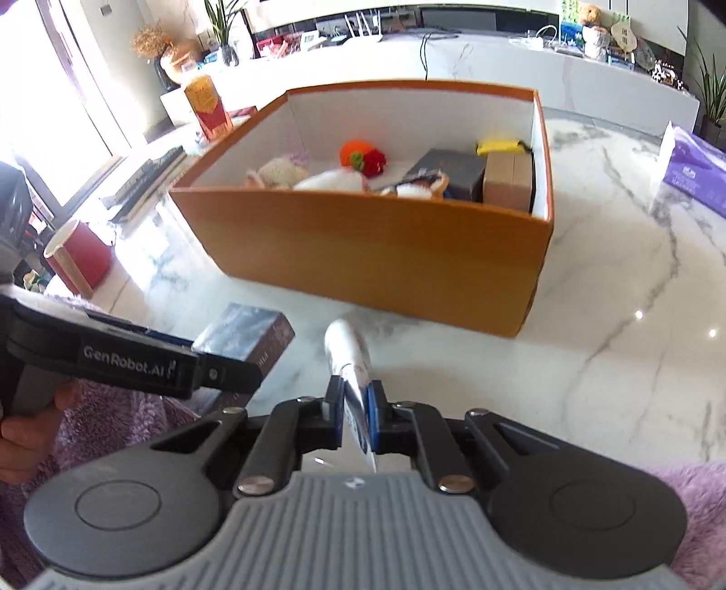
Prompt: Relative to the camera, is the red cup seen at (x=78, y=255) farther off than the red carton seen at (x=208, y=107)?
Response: No

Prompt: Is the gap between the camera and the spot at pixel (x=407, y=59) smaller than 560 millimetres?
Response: No

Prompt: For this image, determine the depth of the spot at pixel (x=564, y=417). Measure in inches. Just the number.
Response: 8

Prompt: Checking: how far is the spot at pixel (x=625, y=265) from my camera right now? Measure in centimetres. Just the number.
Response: 25

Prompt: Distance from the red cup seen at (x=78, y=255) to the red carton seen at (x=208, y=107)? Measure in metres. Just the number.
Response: 0.39

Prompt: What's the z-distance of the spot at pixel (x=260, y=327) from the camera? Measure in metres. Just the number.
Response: 0.20

